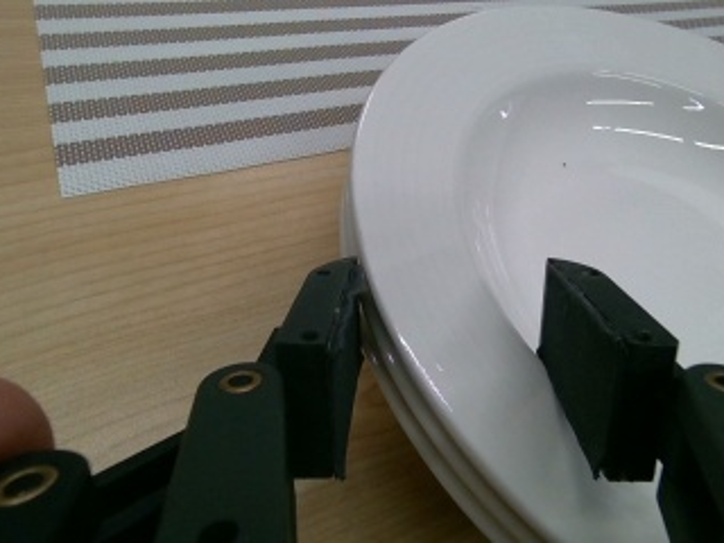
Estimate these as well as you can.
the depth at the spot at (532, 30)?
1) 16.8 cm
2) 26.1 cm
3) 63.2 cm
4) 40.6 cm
1) 16.8 cm

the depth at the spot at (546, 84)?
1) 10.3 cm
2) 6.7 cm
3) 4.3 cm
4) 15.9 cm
4) 15.9 cm

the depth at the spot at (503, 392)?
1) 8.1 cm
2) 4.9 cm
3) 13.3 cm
1) 8.1 cm

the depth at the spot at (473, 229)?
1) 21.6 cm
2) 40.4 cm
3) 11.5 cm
3) 11.5 cm

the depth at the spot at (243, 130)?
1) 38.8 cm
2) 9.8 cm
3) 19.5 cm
3) 19.5 cm

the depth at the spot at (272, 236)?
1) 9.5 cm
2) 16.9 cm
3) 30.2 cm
2) 16.9 cm

